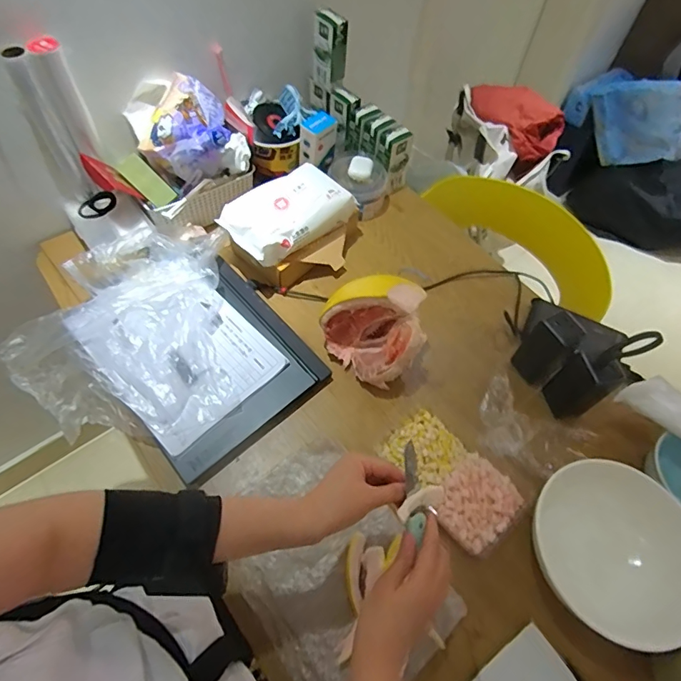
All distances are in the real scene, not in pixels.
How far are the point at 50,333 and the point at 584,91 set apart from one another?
192.7 cm

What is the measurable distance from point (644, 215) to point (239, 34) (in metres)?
1.769

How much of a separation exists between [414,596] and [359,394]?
1.096ft

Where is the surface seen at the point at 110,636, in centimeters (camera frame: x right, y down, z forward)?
(-18.3, 23.4, 38.5)

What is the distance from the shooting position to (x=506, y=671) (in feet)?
1.787

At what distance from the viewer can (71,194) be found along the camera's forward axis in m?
0.777

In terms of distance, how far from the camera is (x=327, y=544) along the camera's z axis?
0.615 metres

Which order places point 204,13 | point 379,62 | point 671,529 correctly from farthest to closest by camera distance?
point 379,62 → point 204,13 → point 671,529

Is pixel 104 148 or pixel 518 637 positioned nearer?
pixel 518 637

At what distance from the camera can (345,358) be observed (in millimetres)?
744

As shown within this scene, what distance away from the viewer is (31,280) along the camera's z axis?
88.8 centimetres

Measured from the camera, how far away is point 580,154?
1.835 m

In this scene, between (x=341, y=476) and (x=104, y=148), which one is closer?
(x=341, y=476)

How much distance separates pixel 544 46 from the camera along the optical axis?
5.277 ft

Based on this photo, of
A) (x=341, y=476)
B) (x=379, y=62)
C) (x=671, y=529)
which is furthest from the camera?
(x=379, y=62)

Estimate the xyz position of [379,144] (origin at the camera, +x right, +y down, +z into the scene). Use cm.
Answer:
(7.6, -38.6, 88.3)

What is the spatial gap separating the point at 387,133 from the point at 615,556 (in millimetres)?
757

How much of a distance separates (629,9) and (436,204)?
128.7cm

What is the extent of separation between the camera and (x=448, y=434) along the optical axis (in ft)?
2.276

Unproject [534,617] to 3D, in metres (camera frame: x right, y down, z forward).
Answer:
(0.242, 0.343, 0.603)

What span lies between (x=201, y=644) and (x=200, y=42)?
2.877 ft

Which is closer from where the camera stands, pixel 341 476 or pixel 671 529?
pixel 341 476

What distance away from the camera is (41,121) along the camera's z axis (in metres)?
0.677
